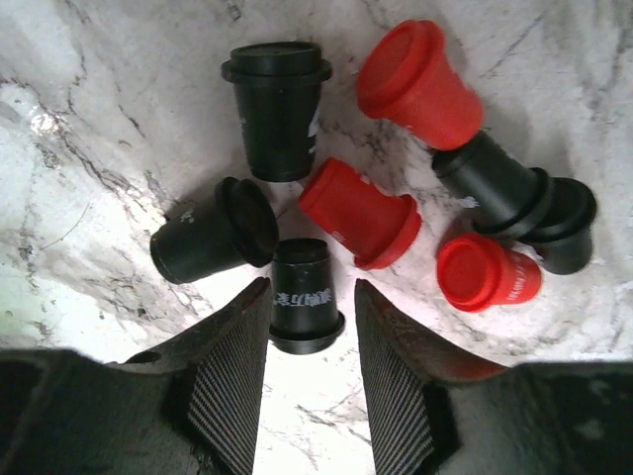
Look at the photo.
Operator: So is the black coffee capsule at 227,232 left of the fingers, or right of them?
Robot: For the black coffee capsule at 227,232, it's left.
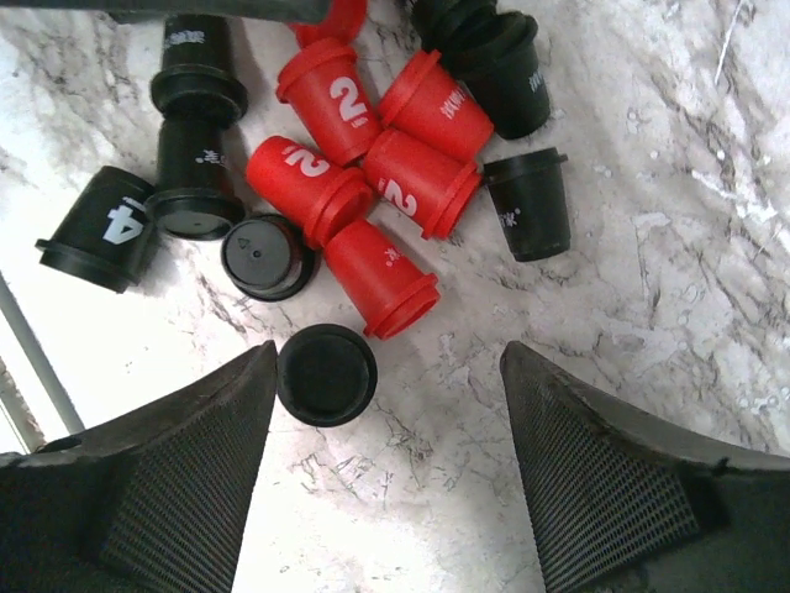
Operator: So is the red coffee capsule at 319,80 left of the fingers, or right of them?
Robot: For the red coffee capsule at 319,80, it's left.
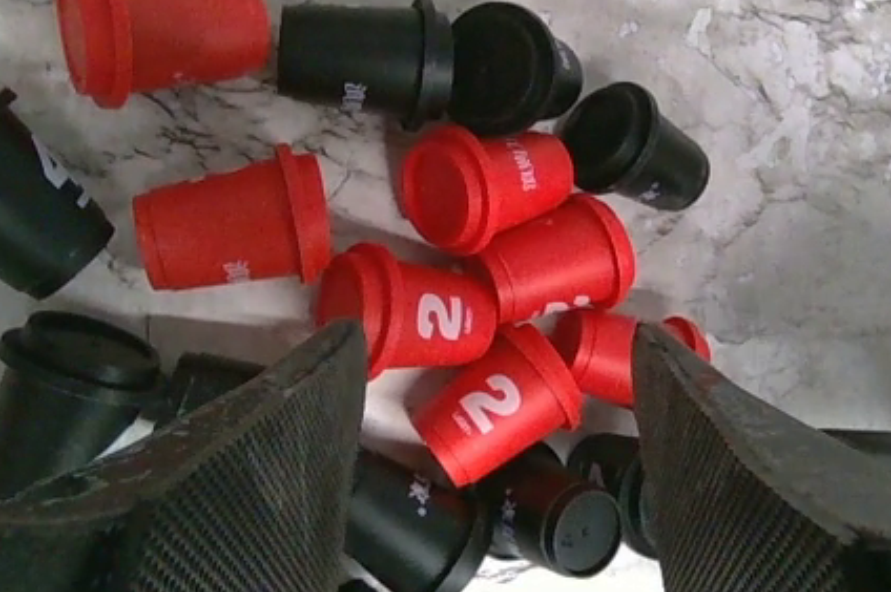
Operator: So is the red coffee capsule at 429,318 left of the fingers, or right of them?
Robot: For the red coffee capsule at 429,318, it's left.
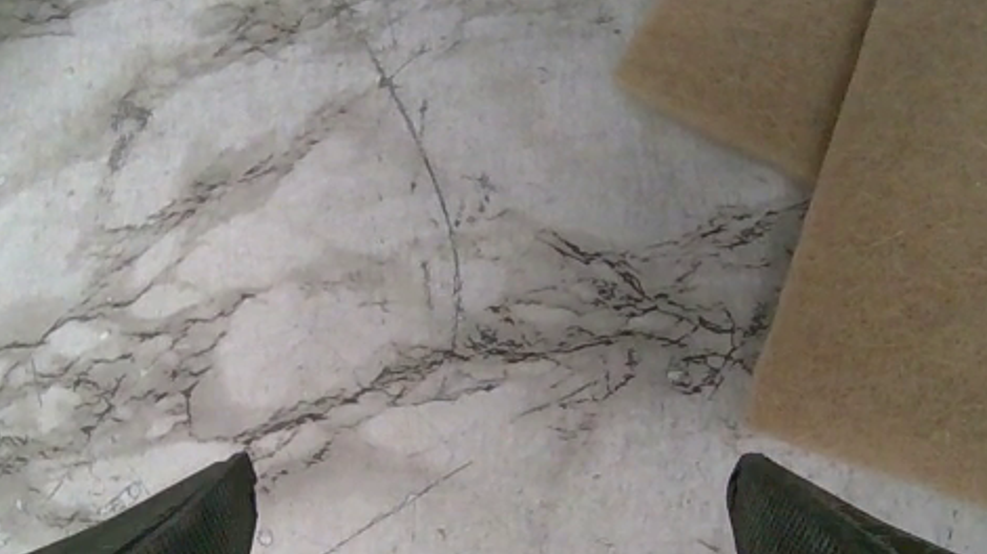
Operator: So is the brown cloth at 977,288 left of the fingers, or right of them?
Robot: For the brown cloth at 977,288, it's right.
